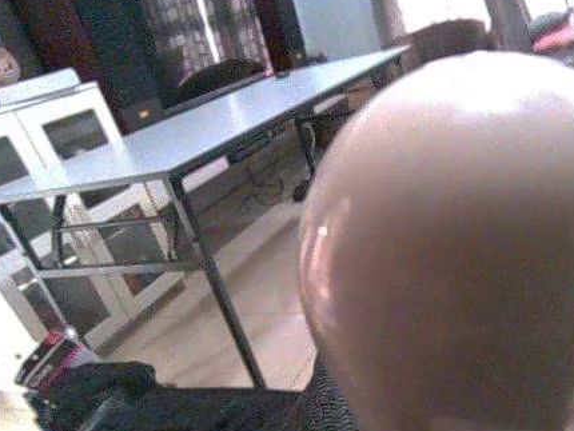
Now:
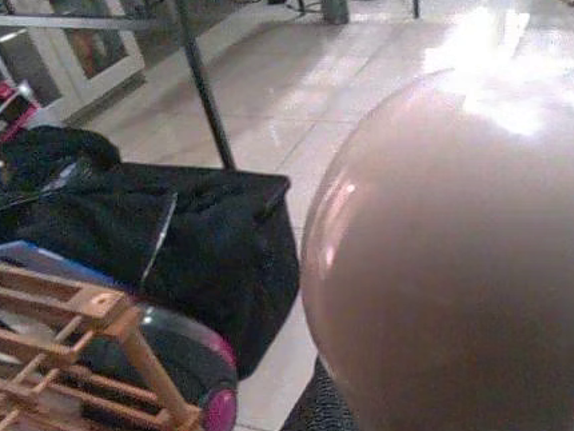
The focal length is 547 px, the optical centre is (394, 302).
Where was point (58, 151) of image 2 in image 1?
[96, 386]
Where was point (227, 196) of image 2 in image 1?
[248, 427]
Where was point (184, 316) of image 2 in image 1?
out of view
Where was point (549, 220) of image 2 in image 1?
moved
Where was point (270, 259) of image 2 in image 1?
out of view
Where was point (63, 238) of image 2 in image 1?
out of view
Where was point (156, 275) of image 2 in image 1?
out of view
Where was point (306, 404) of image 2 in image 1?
on the gripper
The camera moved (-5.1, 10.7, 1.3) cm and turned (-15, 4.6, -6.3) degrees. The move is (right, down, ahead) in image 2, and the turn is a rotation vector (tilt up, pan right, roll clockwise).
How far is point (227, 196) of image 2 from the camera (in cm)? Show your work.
Match in image 1: (248, 427)
Lens distortion: small
Without the rotation = (248, 427) rotated by (15, -4.6, 6.3) degrees = (198, 264)
Disparity in y = 264 − 196 = 68 px
Pixels from centre = 264 − 302 = -38 px
Depth = (focal length × move down − pixels from centre × move ahead) / disparity = (547 × 10.7 − (-38) × 1.3) / 68 = (5852.9 − (-49.4)) / 68 = 5902.3 / 68 = 86.8 cm
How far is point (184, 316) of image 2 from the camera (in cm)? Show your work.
Match in image 1: out of view, so can't triangulate
Estimated depth ≈ 75.6 cm
